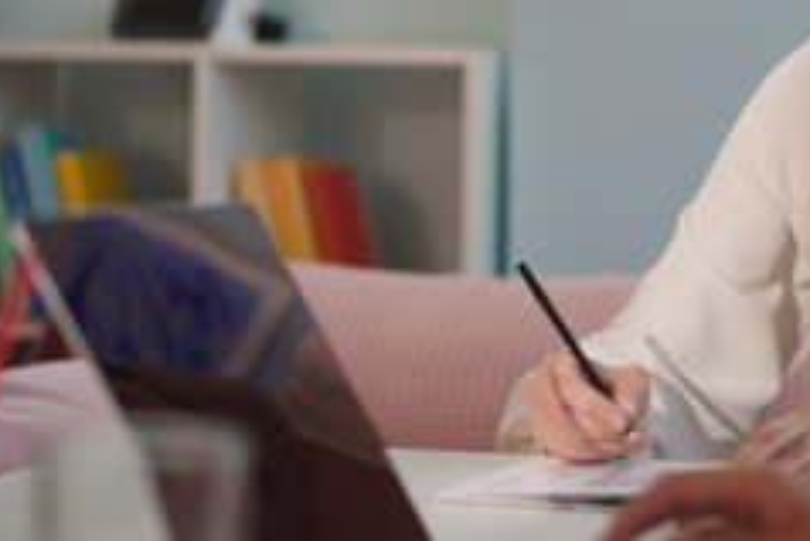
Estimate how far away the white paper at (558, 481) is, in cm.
141.2
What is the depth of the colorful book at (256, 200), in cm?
401.2
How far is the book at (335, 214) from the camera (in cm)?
404.7
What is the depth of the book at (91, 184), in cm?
419.1
